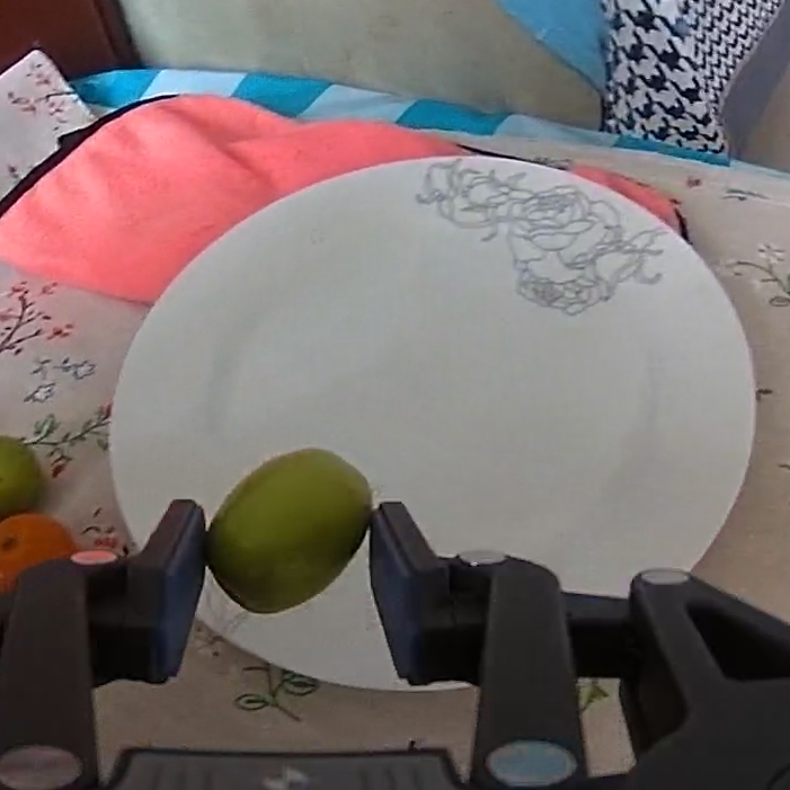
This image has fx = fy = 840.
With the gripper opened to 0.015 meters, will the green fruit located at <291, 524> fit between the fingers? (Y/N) N
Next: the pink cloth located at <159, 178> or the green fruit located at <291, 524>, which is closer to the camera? the green fruit
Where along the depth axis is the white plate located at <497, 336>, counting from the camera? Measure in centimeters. 27.6 centimeters
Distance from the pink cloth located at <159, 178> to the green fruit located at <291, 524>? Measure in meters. 0.254 meters
